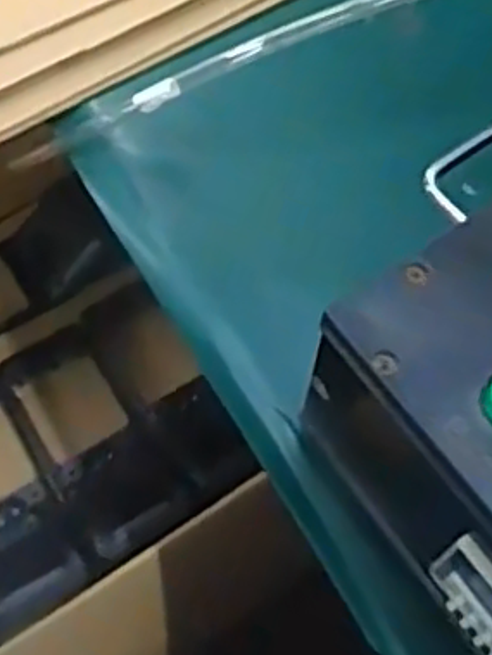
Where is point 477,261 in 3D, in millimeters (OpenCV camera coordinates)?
(68, -21, 302)

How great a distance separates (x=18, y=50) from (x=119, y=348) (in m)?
0.32

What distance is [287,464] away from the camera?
391mm

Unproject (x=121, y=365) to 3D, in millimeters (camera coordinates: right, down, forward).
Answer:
(-94, 27, 727)

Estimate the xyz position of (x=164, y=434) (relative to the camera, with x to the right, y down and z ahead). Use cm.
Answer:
(-5.9, 7.4, 70.0)

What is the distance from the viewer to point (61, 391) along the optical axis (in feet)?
2.33

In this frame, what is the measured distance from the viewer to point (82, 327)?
28.87 inches

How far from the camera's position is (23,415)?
705 millimetres

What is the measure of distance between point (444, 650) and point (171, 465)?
0.33 meters

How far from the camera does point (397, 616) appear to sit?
374 mm

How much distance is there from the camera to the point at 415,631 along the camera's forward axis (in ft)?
1.22

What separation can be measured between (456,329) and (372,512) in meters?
0.11

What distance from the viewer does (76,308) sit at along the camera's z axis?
0.74 meters

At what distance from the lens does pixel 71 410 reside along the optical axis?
0.70 metres

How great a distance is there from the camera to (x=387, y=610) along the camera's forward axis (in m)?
0.38
